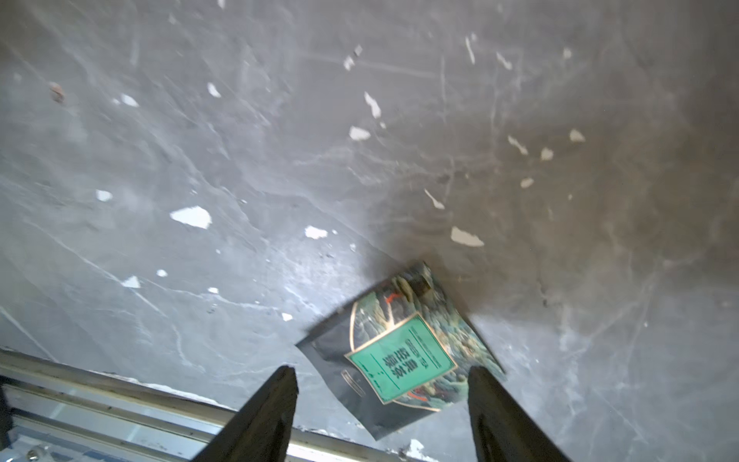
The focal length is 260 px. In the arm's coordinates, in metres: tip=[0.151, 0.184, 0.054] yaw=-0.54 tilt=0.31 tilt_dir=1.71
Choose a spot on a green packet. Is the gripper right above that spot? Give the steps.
Green packet: at (393, 352)
Going straight down, the gripper lands at: (395, 313)
Error right in the picture ≈ -0.001 m
Error up in the picture ≈ -0.022 m
Picture right, in the arm's axes = (cos(yaw), sin(yaw)) = (cos(-0.54), sin(-0.54)) = (0.858, -0.514)
Picture up, in the arm's axes = (-sin(yaw), cos(yaw)) = (0.514, 0.858)
Move = error right × picture right + error up × picture up = -0.001 × (0.858, -0.514) + (-0.022) × (0.514, 0.858) = (-0.012, -0.018) m
Target = tip + move = (0.151, 0.184) + (-0.012, -0.018) = (0.139, 0.166) m
Distance to move = √((-0.012)² + (-0.018)²) = 0.022 m
Lined up (within 0.02 m)? 0.022 ≥ 0.02, so no
